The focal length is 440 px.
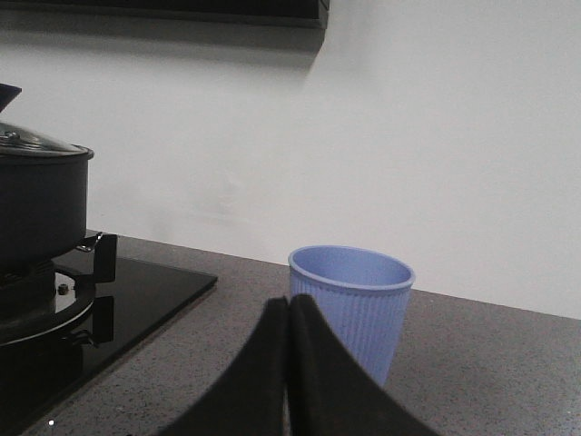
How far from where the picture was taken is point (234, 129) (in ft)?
2.016

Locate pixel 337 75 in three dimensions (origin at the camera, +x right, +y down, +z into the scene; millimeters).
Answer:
(55, -169, 569)

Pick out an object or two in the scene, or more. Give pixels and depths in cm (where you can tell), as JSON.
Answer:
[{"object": "lid", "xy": [36, 142]}, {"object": "light blue ribbed cup", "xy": [351, 299], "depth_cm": 25.7}]

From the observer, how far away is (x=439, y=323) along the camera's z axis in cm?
47.4

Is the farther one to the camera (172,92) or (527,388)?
(172,92)

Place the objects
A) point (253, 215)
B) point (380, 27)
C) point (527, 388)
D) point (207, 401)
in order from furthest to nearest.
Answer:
point (253, 215)
point (380, 27)
point (527, 388)
point (207, 401)

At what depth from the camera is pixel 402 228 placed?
574 mm

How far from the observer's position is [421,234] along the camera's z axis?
22.35 inches

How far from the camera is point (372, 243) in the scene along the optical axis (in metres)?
0.588

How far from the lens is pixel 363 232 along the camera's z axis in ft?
1.937

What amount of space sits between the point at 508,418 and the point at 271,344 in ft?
1.037

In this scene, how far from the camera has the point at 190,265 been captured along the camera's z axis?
1.885ft

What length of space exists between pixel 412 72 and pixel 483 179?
0.154 meters

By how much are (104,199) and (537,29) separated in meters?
0.611

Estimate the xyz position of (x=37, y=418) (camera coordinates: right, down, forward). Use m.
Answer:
(-0.158, 0.129, 0.275)

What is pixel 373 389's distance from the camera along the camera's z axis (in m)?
0.073

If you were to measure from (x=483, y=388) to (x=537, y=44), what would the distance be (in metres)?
0.370

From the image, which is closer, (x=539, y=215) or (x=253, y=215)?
(x=539, y=215)
